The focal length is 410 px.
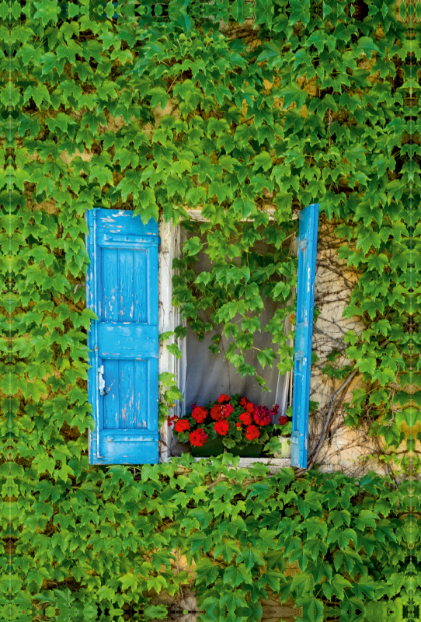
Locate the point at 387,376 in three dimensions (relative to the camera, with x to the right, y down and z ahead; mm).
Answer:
(1280, 475, 2998)

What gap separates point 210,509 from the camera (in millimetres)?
3066

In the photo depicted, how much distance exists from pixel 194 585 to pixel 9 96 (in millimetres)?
3782

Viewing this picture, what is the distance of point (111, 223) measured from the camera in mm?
2975

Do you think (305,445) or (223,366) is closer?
(305,445)

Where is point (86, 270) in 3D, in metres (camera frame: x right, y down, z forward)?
(-0.89, -0.29, 2.96)

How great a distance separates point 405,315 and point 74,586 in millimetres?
3289

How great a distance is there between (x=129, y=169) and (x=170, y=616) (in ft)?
11.1

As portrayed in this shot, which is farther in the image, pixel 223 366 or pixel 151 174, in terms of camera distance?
pixel 223 366

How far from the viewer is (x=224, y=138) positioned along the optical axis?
2885 mm

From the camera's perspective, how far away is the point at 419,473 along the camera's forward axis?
3.21m

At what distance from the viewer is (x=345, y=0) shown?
8.92ft

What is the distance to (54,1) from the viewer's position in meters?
2.68

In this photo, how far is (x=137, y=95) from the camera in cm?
287

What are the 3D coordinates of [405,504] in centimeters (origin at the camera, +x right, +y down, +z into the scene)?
(149, 148, 317)

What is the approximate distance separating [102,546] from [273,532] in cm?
125

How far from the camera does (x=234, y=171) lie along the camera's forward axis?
2943 millimetres

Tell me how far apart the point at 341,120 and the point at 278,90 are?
55cm

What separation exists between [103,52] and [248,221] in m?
1.55

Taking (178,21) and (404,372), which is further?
(404,372)

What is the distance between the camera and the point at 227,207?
311cm
